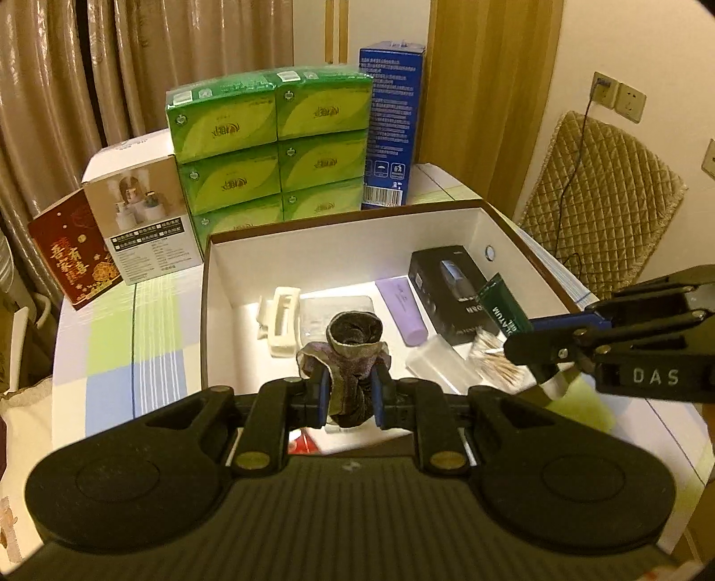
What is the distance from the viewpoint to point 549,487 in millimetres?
46

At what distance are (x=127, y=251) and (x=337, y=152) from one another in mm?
329

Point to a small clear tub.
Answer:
(436, 362)

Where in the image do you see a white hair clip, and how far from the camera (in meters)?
(284, 320), 0.383 meters

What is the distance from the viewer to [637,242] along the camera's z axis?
641mm

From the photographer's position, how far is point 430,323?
0.41 metres

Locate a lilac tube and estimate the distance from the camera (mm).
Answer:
(402, 311), 400 mm

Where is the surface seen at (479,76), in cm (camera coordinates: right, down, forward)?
(26.4, -43.4, 55.4)

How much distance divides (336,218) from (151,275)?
0.30 meters

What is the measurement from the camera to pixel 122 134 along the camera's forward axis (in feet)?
2.79

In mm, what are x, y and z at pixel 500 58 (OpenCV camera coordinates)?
(321, -492, 545)

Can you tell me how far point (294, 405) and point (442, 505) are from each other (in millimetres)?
58

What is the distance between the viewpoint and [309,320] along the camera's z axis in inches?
14.93

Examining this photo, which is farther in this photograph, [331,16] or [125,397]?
[331,16]

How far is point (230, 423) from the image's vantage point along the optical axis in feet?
0.28

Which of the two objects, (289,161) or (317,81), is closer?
(317,81)

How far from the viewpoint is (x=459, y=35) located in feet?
1.51

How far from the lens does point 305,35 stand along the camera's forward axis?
2.262 ft

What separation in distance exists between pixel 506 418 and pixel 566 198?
99.2cm

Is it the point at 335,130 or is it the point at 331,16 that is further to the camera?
the point at 331,16

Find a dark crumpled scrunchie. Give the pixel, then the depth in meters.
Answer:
(355, 349), 0.124 meters
